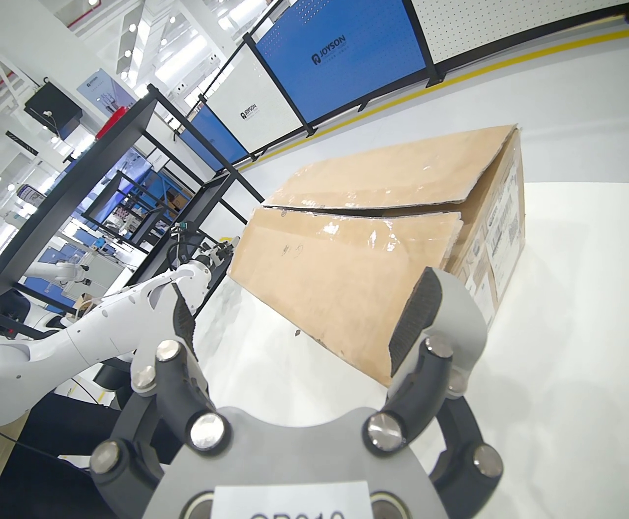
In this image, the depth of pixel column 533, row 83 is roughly 1171 millimetres.
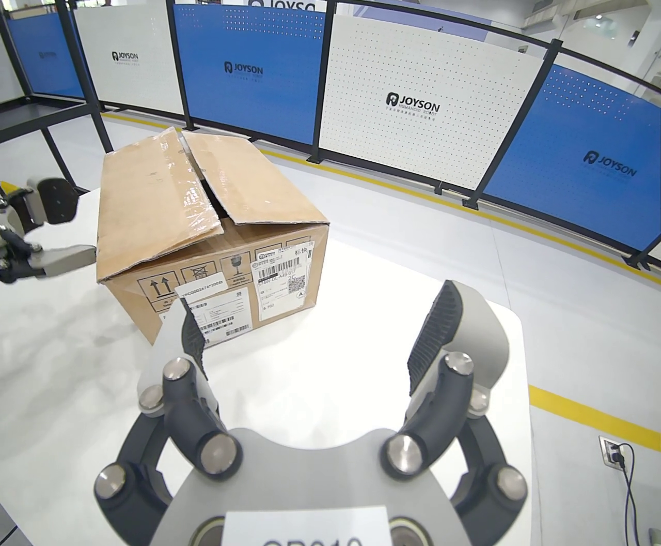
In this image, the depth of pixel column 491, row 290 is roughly 1403 millimetres.
